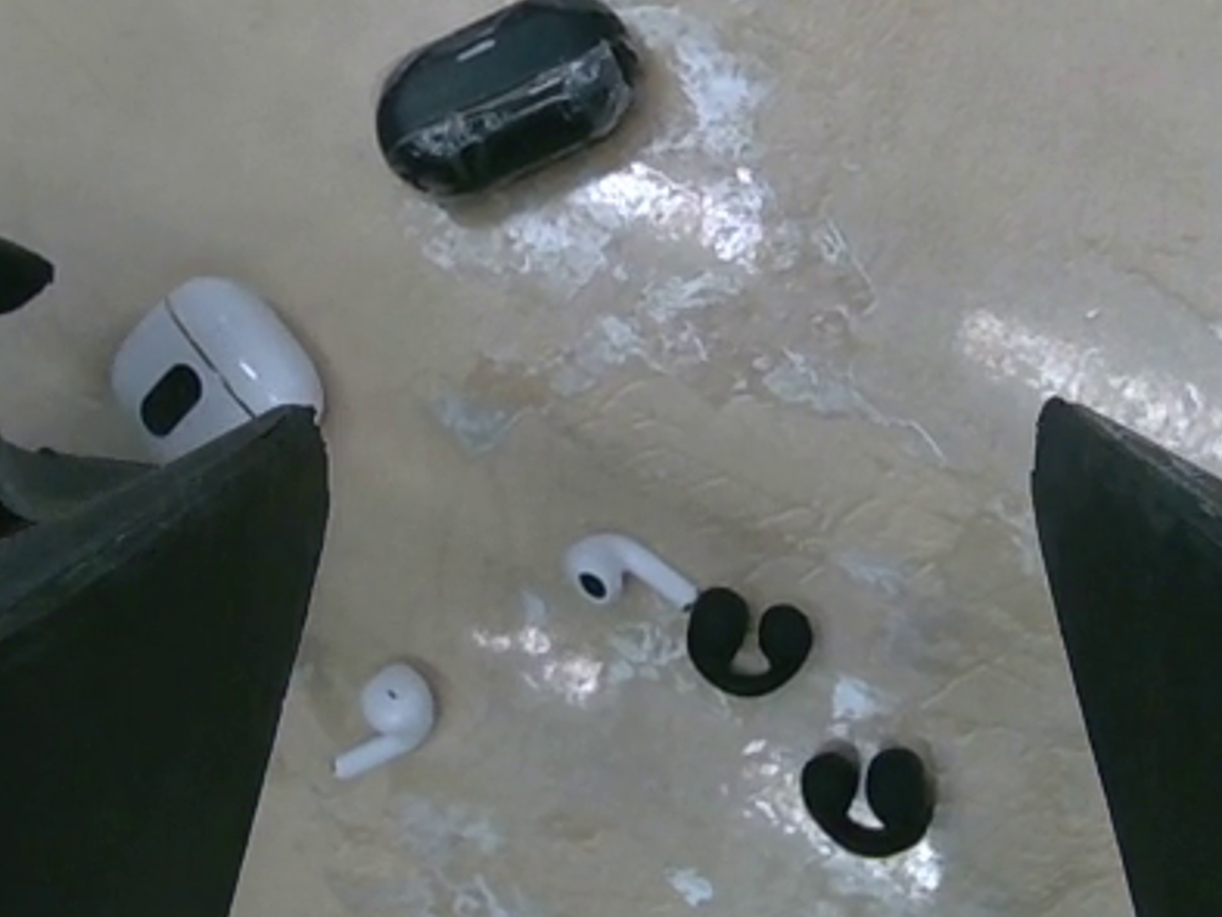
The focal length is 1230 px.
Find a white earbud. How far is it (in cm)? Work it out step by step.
Pixel: (396, 700)
Endpoints: (375, 765), (413, 670)
Size in pixels = sqrt((413 - 375)**2 + (765 - 670)**2) = 102 px
Real size ~ 2.5 cm
Depth = focal length * real size / size in pixels = 1230 * 2.5 / 102 = 30.1 cm
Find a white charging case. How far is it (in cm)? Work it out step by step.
Pixel: (209, 359)
Endpoints: (113, 388), (292, 338)
Size in pixels = sqrt((292 - 113)**2 + (388 - 338)**2) = 186 px
Real size ~ 4.7 cm
Depth = focal length * real size / size in pixels = 1230 * 4.7 / 186 = 31.1 cm
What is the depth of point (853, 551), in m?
0.271
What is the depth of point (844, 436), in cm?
27.6
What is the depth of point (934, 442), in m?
0.271
